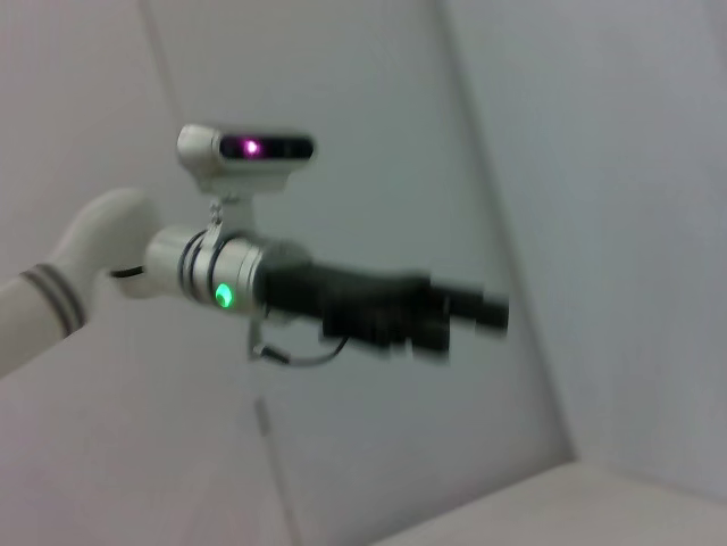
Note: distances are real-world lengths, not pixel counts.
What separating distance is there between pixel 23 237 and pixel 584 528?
0.67 meters

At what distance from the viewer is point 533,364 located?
0.92 meters

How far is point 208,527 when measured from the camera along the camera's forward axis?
79.9 centimetres

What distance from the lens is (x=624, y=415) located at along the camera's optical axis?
2.611 ft

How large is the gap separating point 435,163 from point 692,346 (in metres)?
0.38

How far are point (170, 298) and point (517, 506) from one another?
47.2 centimetres

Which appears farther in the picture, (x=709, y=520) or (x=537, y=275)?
(x=537, y=275)

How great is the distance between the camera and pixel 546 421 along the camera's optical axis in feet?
3.02

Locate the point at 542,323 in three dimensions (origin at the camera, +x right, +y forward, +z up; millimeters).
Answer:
(226, 909, -65)

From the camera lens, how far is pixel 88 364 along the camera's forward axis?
0.77 meters

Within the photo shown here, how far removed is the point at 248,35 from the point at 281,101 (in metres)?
0.09

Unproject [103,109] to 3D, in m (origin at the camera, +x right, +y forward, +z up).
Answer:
(-0.303, 0.787, 0.187)

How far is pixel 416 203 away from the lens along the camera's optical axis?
0.88m

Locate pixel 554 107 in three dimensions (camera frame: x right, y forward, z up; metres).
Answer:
(0.200, 0.754, 0.182)

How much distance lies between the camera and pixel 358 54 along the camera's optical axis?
33.84 inches

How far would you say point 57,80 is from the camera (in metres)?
0.78

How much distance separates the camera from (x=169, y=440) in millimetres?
793

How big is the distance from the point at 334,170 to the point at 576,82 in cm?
29.9

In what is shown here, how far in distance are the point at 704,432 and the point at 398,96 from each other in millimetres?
517
